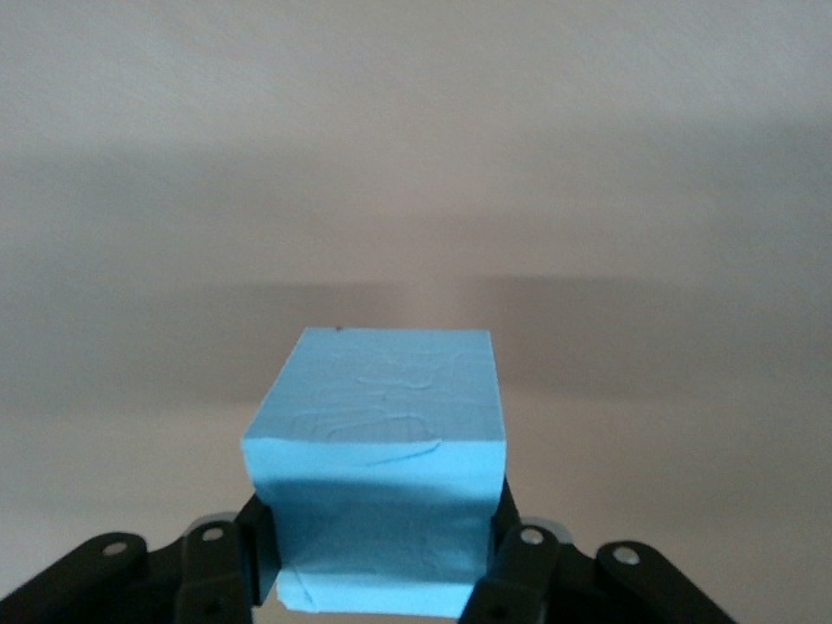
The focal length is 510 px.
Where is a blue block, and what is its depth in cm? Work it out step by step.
Location: (373, 442)
Opposite edges: (248, 470), (503, 474)
Size in pixels = √((503 - 248)² + (474 - 470)²) = 255 px
Actual size ≈ 6.2 cm
Depth = focal length · actual size / size in pixels = 510 · 6.2 / 255 = 12.4 cm
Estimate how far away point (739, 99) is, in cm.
21.0
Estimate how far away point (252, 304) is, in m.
0.261
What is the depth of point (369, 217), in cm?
24.0
